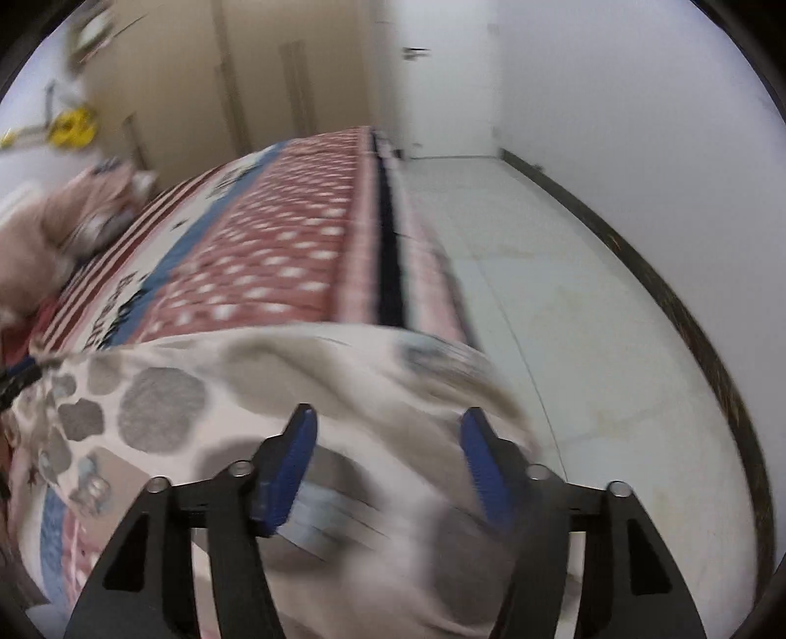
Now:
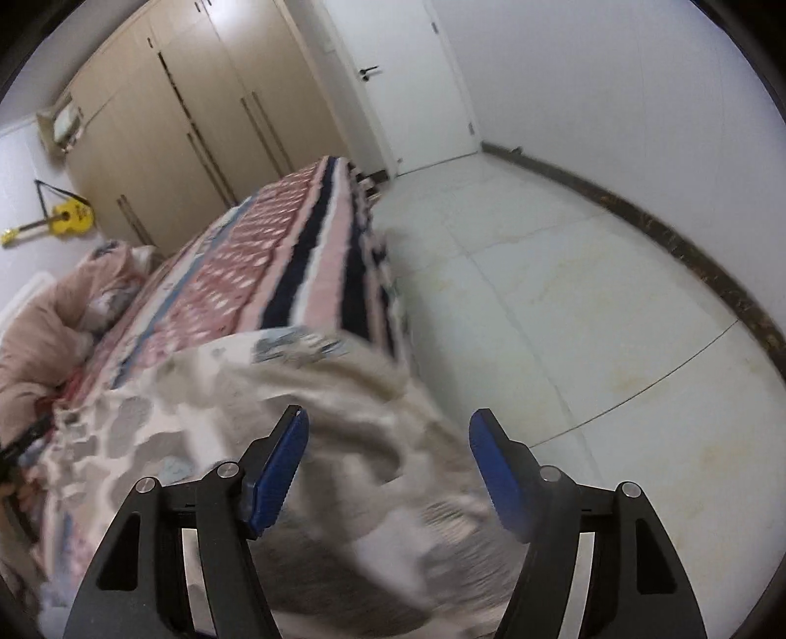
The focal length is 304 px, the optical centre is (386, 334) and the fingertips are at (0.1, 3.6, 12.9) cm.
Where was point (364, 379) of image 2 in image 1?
[500, 401]
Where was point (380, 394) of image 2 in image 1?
[508, 415]
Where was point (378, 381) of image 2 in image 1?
[513, 404]
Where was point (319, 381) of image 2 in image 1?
[470, 401]
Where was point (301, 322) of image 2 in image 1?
[430, 330]
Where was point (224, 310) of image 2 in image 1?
[300, 282]
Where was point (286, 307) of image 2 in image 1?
[398, 304]
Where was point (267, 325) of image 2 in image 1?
[387, 322]
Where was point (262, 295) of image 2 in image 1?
[360, 278]
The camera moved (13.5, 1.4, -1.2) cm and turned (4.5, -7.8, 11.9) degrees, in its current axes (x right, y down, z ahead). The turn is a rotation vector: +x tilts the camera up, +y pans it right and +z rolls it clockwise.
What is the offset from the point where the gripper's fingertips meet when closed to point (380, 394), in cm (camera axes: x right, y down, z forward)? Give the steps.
In image 1: (508, 415)
Lens distortion: too large to triangulate
Depth ≈ 17.7 cm
Right of the camera = (x − centre x) × depth ÷ focal length = (380 − 386) × 17.7 ÷ 304 = -0.3 cm
Down from the camera = (y − centre y) × depth ÷ focal length = (394 − 334) × 17.7 ÷ 304 = 3.5 cm
Offset = (right, down, depth) − fingertips = (-0.3, 3.5, 17.7) − (0.1, 3.6, 12.9) = (-0.4, -0.1, 4.8) cm
Between the fingers? no
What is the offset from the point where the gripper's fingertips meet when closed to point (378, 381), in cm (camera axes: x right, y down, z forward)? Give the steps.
In image 1: (513, 404)
Lens distortion: too large to triangulate
Depth ≈ 18.3 cm
Right of the camera = (x − centre x) × depth ÷ focal length = (378 − 386) × 18.3 ÷ 304 = -0.5 cm
Down from the camera = (y − centre y) × depth ÷ focal length = (381 − 334) × 18.3 ÷ 304 = 2.8 cm
Offset = (right, down, depth) − fingertips = (-0.5, 2.8, 18.3) − (0.1, 3.6, 12.9) = (-0.6, -0.8, 5.4) cm
Between the fingers? no
